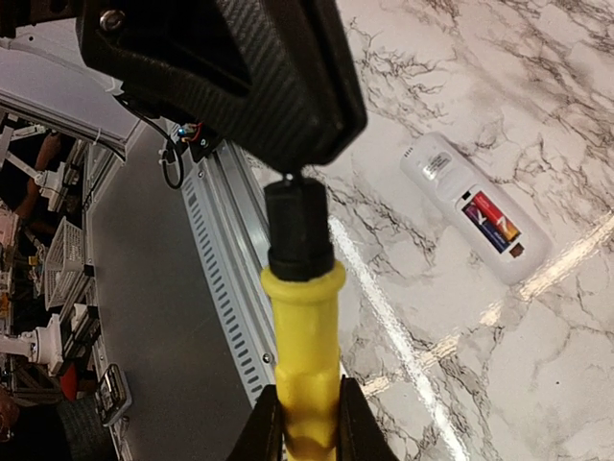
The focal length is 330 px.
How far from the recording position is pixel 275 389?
0.084 meters

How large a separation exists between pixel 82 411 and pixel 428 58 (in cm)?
106.8

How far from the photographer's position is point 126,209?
61.3 centimetres

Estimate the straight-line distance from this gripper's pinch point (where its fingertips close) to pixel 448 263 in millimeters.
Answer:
191

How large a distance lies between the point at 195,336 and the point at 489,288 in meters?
0.346

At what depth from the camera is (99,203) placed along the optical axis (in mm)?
736

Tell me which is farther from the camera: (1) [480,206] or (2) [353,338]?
(2) [353,338]

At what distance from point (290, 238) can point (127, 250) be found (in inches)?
23.74

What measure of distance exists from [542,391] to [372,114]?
0.290 meters

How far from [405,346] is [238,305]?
195 millimetres

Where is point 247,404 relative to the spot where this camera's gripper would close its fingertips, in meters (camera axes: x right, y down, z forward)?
(-0.060, 0.144, 0.234)

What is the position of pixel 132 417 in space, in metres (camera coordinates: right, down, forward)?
(-0.292, 0.331, 0.465)

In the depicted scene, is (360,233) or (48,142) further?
(48,142)

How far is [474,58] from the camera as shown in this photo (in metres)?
0.258

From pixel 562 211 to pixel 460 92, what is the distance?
14.0 centimetres

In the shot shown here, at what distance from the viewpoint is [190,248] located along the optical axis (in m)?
0.445

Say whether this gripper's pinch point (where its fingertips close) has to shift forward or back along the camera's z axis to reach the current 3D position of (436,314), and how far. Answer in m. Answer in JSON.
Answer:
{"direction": "forward", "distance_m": 0.147}

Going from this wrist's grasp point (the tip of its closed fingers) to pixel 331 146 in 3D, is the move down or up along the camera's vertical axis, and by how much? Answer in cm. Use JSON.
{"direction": "up", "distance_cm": 6.5}

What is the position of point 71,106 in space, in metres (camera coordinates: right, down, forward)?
(-0.496, -0.265, 0.569)

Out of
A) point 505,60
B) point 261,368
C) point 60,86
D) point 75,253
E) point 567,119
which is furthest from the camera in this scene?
point 75,253

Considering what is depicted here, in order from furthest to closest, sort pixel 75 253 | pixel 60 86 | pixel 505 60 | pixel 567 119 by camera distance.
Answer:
pixel 75 253
pixel 60 86
pixel 505 60
pixel 567 119

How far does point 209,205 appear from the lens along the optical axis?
1.436 feet

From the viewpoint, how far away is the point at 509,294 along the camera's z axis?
209 mm

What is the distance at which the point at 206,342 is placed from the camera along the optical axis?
1.266ft

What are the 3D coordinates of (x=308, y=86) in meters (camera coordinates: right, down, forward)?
(0.001, -0.022, 0.049)

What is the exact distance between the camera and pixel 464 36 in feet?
0.875
